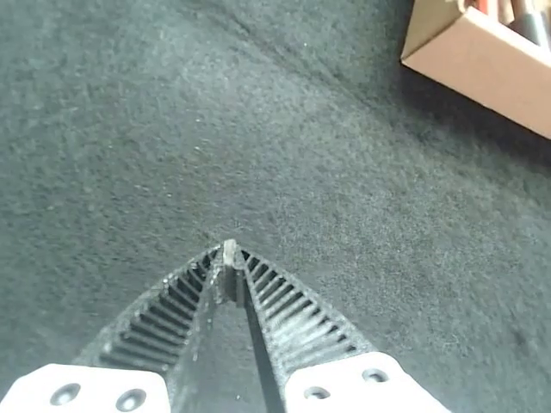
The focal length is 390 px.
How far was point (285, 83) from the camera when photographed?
15.5 centimetres

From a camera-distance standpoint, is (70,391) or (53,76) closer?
(70,391)

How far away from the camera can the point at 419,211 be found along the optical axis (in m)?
0.169

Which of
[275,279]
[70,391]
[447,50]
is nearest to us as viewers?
[70,391]

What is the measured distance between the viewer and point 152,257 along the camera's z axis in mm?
133

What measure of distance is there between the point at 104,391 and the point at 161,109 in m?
0.096

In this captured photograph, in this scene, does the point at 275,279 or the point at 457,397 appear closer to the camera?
the point at 275,279

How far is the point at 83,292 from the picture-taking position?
125 millimetres

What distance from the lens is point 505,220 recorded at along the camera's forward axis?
7.21 inches

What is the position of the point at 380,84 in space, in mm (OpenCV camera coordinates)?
(49, -50, 170)

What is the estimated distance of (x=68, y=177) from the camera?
12.8cm

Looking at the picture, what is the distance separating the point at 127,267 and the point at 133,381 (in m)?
0.063

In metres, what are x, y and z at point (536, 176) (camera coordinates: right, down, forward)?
(0.132, -0.012, 0.192)

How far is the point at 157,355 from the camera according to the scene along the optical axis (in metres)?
0.083

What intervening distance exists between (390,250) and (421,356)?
0.147 feet

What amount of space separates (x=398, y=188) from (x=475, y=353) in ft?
0.258

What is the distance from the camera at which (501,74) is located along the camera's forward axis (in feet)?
0.533

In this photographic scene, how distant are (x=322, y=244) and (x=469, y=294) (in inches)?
2.89

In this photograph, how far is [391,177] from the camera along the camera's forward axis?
0.167 meters

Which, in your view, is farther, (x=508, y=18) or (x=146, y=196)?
(x=508, y=18)

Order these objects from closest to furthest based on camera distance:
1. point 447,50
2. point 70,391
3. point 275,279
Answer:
point 70,391
point 275,279
point 447,50

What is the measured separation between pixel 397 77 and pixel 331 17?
3.9 centimetres

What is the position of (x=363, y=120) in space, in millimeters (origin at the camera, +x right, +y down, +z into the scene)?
(41, -34, 165)
